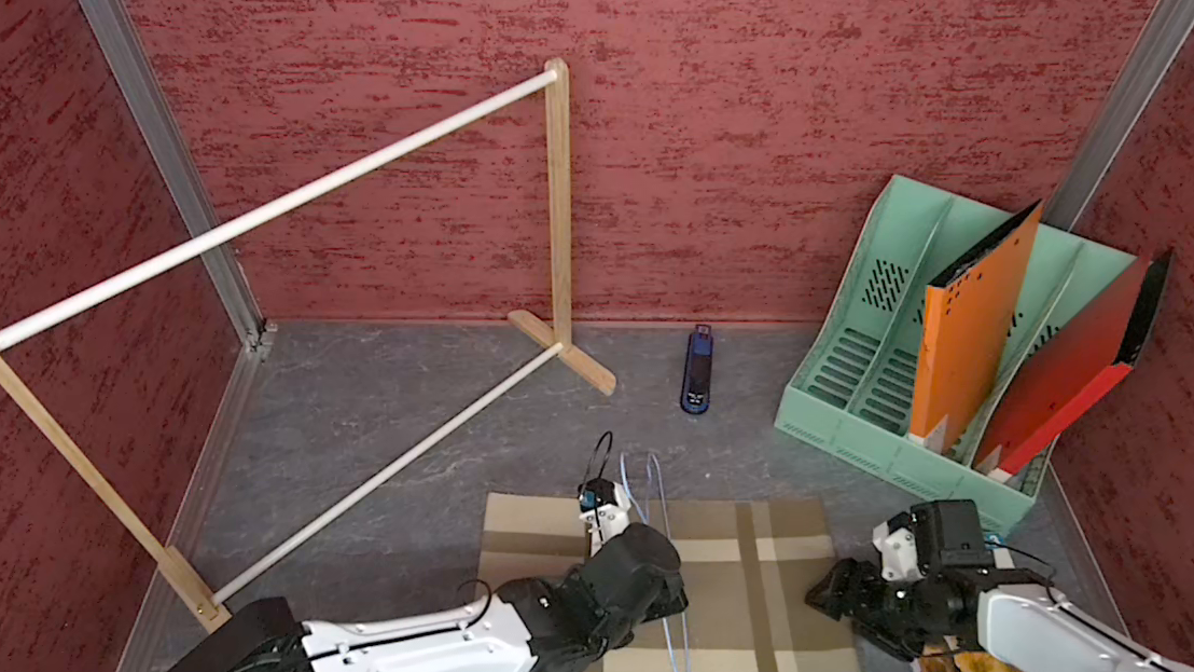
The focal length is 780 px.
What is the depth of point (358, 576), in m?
0.970
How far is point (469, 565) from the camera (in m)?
0.960
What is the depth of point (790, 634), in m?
0.908
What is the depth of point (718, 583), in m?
0.950
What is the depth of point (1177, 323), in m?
0.898
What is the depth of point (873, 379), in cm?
116.0
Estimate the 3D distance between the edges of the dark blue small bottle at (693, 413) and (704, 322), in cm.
14.8
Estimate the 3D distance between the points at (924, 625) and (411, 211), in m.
0.831
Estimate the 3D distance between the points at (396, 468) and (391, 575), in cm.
14.7
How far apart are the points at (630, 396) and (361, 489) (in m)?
0.400
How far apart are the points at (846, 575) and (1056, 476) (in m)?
0.489
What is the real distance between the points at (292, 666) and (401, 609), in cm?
46.9
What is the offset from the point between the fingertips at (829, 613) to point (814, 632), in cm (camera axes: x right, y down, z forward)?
-2.4, 1.6, -2.2
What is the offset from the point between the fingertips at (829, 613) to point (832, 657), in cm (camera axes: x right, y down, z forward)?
-0.4, 4.3, -2.6
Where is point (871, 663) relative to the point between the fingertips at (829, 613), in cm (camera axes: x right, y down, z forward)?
4.3, 5.3, -1.8
